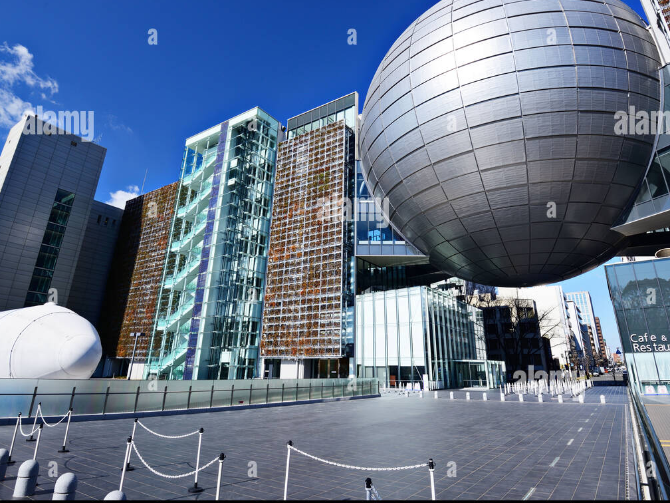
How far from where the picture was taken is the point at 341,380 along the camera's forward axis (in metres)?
27.3

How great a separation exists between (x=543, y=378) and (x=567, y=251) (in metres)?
51.8

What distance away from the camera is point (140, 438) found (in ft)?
35.3

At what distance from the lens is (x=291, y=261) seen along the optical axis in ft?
145

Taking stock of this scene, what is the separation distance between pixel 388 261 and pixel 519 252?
96.0ft

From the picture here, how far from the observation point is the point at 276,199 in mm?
47983

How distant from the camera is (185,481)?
653 centimetres

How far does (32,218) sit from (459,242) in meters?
58.5

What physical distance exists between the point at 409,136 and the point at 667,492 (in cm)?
1203

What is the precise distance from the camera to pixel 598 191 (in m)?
11.4

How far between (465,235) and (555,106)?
16.2 ft

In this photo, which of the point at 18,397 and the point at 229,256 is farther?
the point at 229,256

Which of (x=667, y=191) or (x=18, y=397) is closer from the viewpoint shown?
(x=18, y=397)

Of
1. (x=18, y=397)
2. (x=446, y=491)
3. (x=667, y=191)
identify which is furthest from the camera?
(x=667, y=191)

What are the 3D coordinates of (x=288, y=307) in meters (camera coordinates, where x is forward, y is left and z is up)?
(43.02, 5.17, -6.37)

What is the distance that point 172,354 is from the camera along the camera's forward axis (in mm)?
47443

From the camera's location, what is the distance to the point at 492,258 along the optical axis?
44.8 ft

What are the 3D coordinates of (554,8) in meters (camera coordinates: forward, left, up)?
(11.60, -7.23, 7.97)

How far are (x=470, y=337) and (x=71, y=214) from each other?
57625mm

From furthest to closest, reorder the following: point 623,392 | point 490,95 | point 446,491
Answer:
1. point 623,392
2. point 490,95
3. point 446,491

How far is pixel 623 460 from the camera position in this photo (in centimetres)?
741

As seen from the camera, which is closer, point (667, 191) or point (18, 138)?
point (667, 191)

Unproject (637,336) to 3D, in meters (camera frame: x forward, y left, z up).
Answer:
(21.70, -18.38, -5.15)
